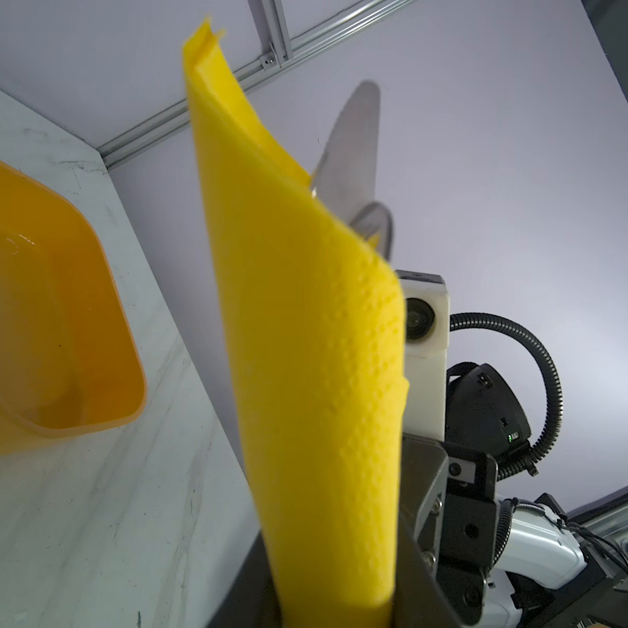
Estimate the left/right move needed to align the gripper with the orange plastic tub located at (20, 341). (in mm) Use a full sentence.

The left/right gap between the gripper fingers and the orange plastic tub located at (20, 341) measures 297 mm left.

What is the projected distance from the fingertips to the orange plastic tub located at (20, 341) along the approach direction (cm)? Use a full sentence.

The remaining forward travel before the fingers are even with the orange plastic tub located at (20, 341) is 23 cm.

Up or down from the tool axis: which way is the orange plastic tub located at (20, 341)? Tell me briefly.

The gripper should go down.

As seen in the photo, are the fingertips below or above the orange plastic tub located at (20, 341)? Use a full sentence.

In the photo, the fingertips are below the orange plastic tub located at (20, 341).

